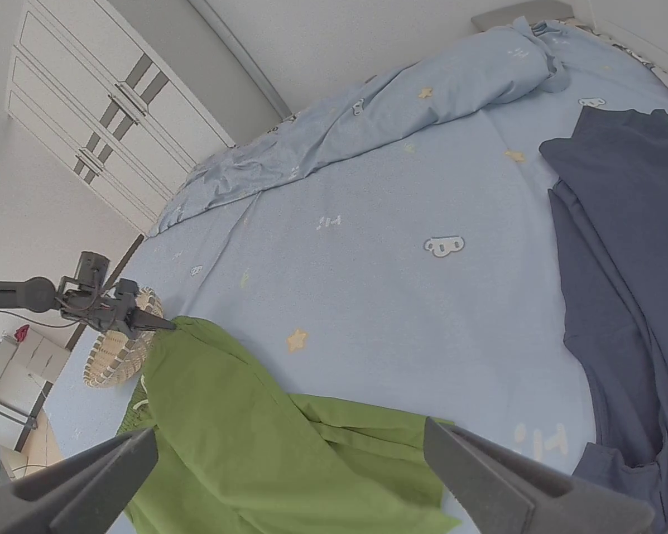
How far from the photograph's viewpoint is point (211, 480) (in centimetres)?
24.7

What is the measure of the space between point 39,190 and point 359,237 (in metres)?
2.983

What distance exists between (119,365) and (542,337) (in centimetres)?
67.6

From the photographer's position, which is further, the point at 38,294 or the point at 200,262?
the point at 200,262

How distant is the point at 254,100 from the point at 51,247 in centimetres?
228.2

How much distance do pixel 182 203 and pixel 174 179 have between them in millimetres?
783

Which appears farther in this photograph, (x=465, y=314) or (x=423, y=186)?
(x=423, y=186)

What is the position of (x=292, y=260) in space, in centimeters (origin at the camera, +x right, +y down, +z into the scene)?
(-7.4, -1.2, 51.9)

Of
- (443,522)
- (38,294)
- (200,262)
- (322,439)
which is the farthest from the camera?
(200,262)

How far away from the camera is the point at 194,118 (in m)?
1.274

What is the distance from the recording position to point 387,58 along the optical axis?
133.3 centimetres

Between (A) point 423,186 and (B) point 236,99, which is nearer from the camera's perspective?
(A) point 423,186

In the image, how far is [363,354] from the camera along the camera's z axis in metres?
0.331

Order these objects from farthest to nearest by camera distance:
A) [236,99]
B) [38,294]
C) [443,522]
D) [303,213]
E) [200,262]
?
[236,99] > [200,262] > [303,213] > [38,294] > [443,522]

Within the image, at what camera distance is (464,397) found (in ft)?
0.815

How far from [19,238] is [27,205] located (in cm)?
31.0

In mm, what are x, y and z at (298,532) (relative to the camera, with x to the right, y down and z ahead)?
(-22, 243, 203)

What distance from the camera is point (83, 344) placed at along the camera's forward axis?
0.852 meters

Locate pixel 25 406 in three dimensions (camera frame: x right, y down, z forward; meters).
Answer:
(-3.246, 1.471, 1.772)

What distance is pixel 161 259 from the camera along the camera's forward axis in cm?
93.5

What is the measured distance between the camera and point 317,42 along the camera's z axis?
1333mm

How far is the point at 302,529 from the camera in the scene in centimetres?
20.3

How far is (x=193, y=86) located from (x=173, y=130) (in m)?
0.296
